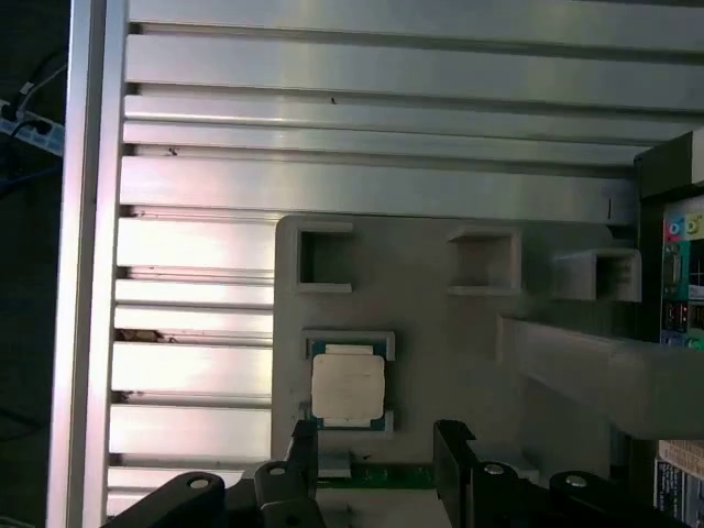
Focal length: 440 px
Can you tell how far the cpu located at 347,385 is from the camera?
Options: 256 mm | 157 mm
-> 256 mm
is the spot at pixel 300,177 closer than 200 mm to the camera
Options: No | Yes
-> No
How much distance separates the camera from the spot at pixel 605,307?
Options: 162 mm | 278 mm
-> 278 mm
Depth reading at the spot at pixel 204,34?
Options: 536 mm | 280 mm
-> 280 mm
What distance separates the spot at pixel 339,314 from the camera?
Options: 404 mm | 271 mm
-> 271 mm
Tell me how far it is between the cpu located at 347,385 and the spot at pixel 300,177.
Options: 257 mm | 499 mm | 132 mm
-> 132 mm
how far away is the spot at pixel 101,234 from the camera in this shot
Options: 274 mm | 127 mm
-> 274 mm
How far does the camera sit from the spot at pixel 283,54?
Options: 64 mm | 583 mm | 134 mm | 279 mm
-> 279 mm
